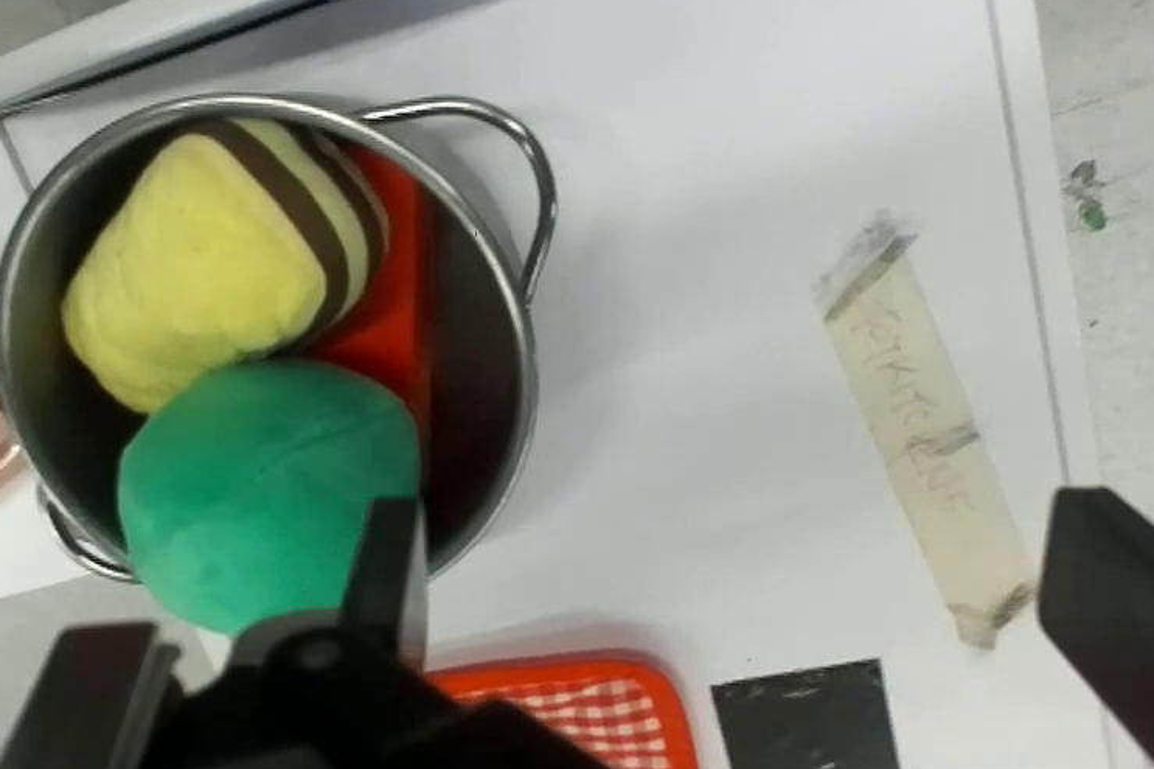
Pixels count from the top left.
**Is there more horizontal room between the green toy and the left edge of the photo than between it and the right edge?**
no

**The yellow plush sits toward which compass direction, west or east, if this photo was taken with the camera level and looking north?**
west

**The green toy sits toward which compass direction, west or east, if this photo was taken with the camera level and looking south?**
east

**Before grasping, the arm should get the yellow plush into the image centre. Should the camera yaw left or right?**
left

